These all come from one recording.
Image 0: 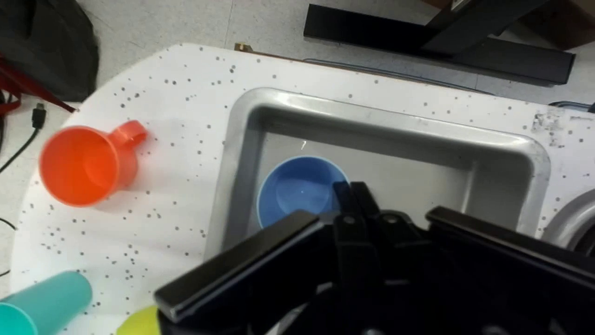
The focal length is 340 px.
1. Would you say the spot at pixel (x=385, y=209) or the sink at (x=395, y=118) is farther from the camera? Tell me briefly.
The spot at pixel (x=385, y=209) is the more distant one.
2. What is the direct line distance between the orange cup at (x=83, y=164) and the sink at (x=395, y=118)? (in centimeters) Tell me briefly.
About 25.0cm apart.
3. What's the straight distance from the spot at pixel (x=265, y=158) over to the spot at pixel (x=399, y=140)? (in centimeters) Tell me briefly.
Straight line: 12.5cm.
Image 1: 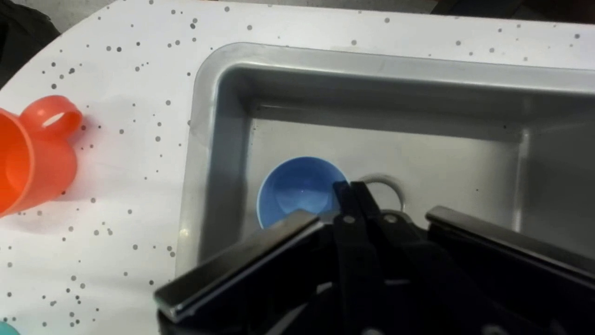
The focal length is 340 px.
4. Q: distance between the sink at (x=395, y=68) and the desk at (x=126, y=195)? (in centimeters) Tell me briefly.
Estimated: 17.8cm.
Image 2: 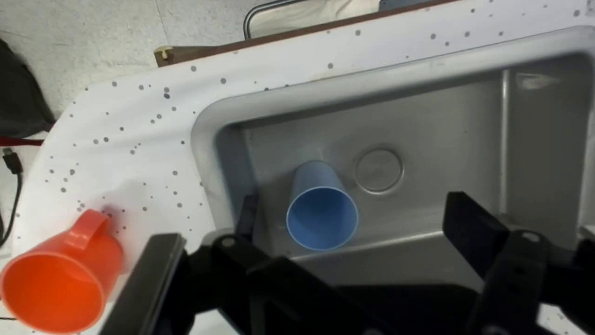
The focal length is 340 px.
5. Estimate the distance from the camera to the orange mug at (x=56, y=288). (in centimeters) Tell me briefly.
Close to 22.1cm.
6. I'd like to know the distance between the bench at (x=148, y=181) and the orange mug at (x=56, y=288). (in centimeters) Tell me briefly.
approx 9.2cm
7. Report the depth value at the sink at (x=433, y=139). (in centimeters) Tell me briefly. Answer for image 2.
The sink at (x=433, y=139) sits about 26.7cm away.
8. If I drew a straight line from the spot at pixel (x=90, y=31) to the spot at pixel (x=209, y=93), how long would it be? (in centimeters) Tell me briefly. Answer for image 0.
Close to 71.3cm.
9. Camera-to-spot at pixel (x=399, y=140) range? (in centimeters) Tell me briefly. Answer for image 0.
Maybe 31.0cm.
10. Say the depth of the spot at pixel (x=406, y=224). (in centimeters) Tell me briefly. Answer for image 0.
Roughly 12.5cm from the viewpoint.
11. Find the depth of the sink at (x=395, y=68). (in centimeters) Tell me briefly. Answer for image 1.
Maybe 19.7cm.
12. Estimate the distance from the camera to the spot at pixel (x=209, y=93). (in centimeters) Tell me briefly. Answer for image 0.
27.6cm or so.
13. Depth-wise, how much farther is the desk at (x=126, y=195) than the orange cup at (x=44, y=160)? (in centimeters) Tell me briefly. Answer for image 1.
Around 3.2cm deeper.
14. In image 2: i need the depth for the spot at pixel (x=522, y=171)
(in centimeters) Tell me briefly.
The spot at pixel (x=522, y=171) sits about 24.8cm away.
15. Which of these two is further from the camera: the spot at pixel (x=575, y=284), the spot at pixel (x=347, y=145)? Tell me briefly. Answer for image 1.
The spot at pixel (x=347, y=145) is the more distant one.
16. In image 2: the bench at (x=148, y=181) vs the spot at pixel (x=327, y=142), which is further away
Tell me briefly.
The spot at pixel (x=327, y=142) lies farther out.
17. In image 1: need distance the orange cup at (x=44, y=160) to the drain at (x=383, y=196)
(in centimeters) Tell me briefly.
That's roughly 20.9cm.
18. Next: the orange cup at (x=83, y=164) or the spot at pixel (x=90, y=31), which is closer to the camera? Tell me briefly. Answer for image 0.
Pretty sure it's the orange cup at (x=83, y=164).
